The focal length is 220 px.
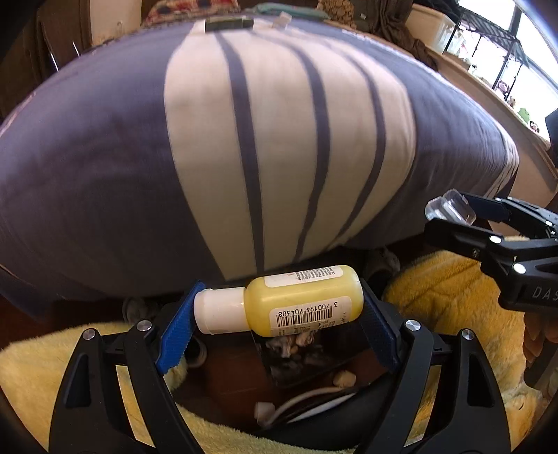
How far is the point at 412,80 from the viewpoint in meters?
0.165

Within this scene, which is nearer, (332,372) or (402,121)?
(402,121)

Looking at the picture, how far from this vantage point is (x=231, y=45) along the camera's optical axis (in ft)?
0.455

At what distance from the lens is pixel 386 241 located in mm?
336

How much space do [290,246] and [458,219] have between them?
17.9 cm

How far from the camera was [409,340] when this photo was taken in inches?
2.45

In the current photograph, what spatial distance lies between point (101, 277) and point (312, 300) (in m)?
0.231

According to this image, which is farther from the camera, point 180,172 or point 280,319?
point 180,172

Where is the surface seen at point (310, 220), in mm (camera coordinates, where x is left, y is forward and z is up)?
(-29, 208, 5)

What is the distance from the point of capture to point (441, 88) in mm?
196

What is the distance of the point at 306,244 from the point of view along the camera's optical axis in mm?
256

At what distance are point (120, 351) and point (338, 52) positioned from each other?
0.265 meters

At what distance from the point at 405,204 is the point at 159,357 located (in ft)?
0.884

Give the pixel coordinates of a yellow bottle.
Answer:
(302, 300)

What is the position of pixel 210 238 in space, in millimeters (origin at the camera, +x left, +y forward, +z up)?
(59, 177, -11)

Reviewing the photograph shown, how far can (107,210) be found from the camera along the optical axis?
11.8 centimetres

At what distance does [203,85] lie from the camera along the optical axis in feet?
0.347

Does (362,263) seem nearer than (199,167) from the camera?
No
